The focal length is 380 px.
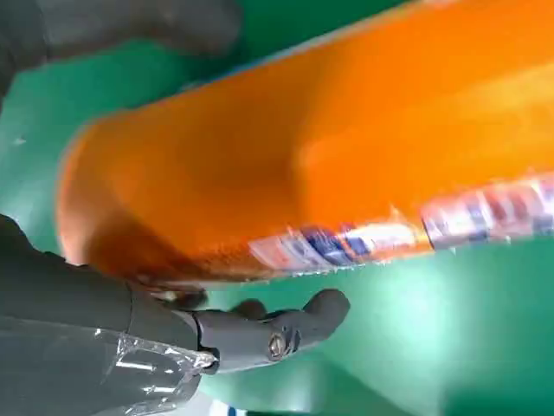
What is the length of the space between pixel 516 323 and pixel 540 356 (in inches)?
1.91

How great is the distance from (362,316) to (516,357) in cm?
11.3

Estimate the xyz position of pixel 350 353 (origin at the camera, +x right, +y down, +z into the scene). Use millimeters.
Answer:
(62, 124, 323)

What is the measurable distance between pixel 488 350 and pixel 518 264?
105 millimetres

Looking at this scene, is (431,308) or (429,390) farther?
(429,390)

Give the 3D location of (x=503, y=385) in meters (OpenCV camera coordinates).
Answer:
(0.183, 0.144, 0.315)

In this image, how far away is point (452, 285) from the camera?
9.00 inches

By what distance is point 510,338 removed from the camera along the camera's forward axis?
0.261m

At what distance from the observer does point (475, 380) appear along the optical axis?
1.044ft

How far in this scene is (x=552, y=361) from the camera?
272mm

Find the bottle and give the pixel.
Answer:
[331,156]

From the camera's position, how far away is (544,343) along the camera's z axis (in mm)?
257

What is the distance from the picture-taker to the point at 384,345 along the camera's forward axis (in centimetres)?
30.2

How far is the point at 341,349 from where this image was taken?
32.1 cm

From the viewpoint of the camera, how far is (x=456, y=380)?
325 mm

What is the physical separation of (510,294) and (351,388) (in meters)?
0.217
